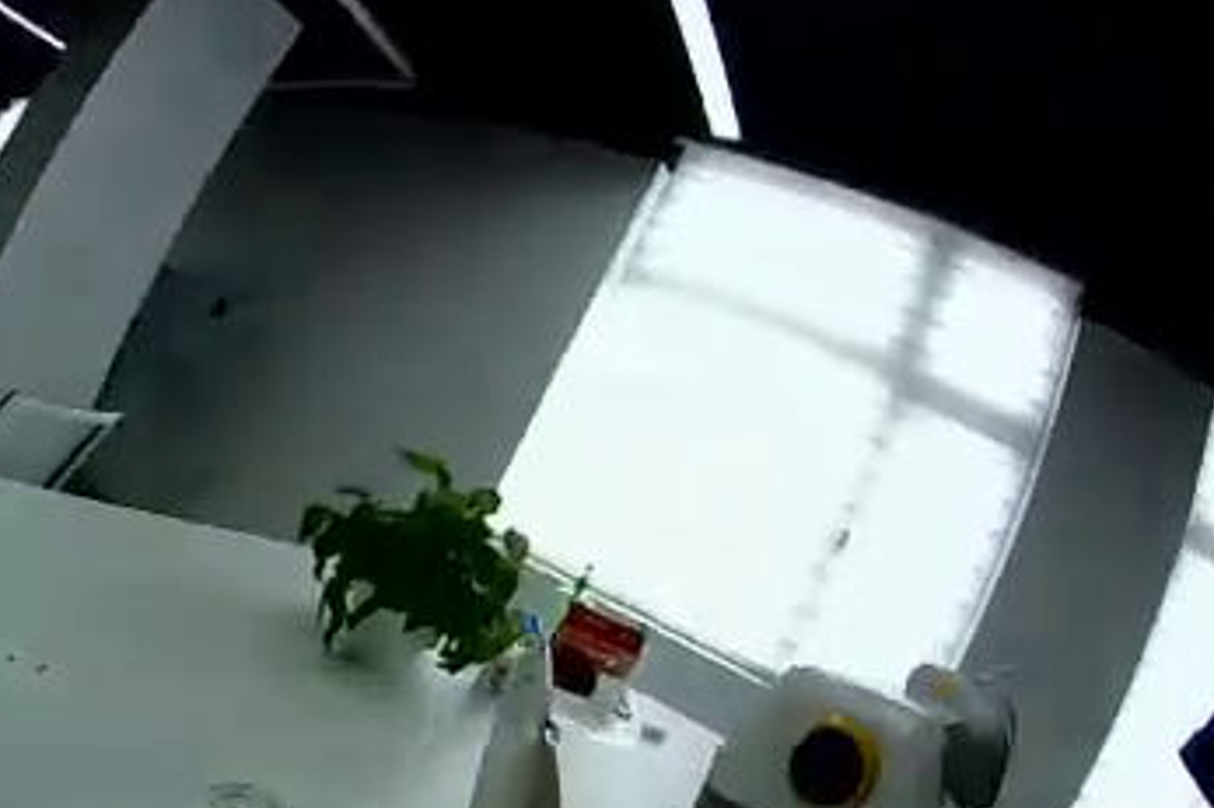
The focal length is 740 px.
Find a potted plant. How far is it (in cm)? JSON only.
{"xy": [425, 571], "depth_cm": 109.7}
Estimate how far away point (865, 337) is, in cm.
242.6
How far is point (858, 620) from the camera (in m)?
2.31
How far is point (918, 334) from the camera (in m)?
2.35
